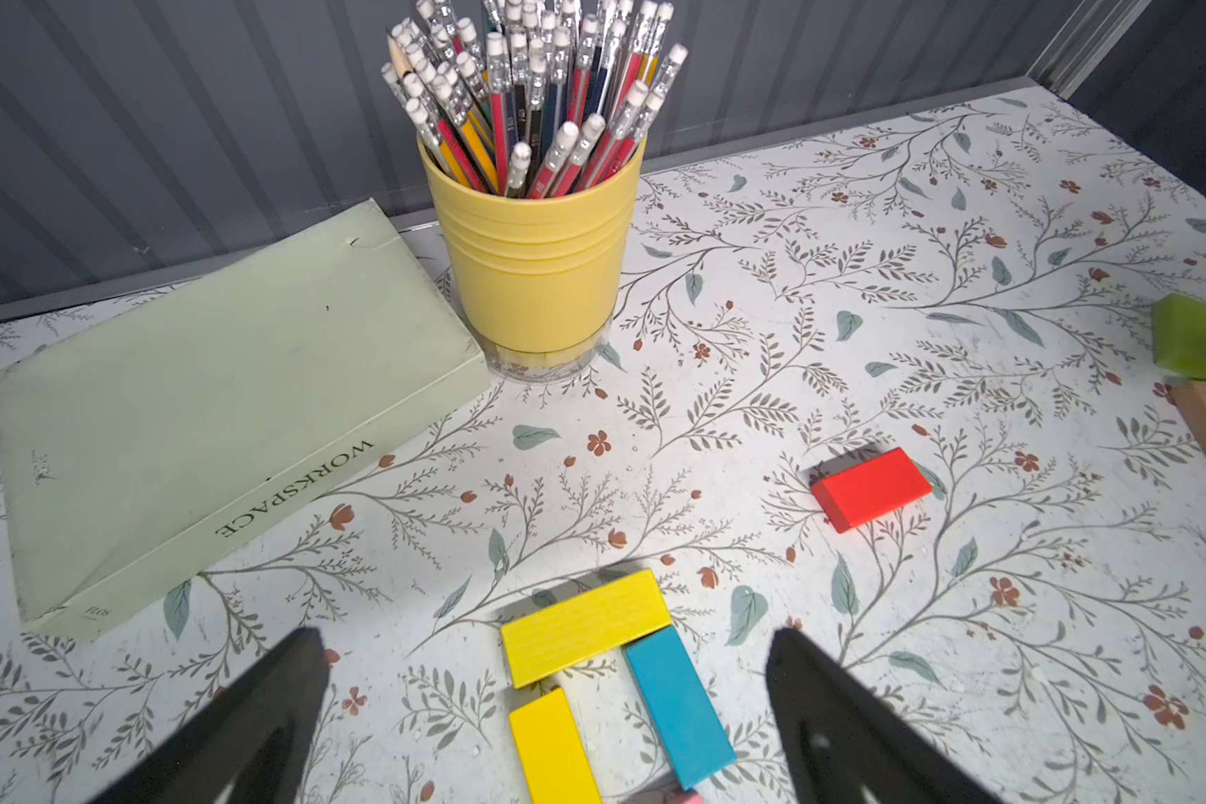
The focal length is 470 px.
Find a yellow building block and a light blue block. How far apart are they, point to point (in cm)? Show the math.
Yellow building block: at (588, 624), depth ≈ 25.3 cm
Light blue block: at (695, 741), depth ≈ 22.6 cm
Offset in the image plane ≈ 6.3 cm
Depth offset = 25.3 - 22.6 = 2.7 cm
Distance = sqrt(offset in the image plane^2 + depth offset^2) = sqrt(6.3^2 + 2.7^2) = 6.9 cm
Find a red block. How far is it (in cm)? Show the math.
Pixel: (886, 482)
Edges: (823, 509), (918, 470)
Span in the image = sqrt((918 - 823)^2 + (509 - 470)^2) = 103 px
True span ≈ 6.5 cm
Depth = focal length * true span / span in the image = 470 * 6.5 / 103 = 29.7 cm
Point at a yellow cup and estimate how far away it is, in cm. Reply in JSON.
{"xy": [537, 255], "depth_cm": 23.3}
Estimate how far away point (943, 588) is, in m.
0.271
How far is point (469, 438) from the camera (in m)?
0.323
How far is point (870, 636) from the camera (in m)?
0.260
